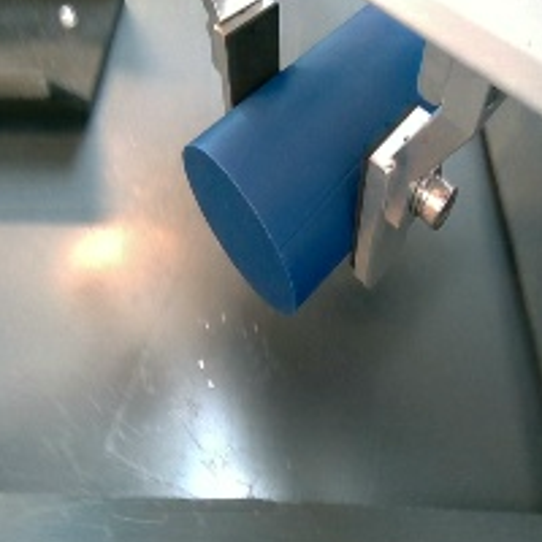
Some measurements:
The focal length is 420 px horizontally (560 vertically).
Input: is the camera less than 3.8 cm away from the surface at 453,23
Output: Nope
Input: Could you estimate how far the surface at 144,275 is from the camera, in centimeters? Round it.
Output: 19 cm
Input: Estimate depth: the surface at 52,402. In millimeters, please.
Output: 165 mm
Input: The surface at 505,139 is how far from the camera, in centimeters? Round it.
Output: 20 cm
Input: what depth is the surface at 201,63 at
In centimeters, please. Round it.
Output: 24 cm
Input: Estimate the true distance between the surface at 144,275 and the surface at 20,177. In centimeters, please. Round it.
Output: 8 cm
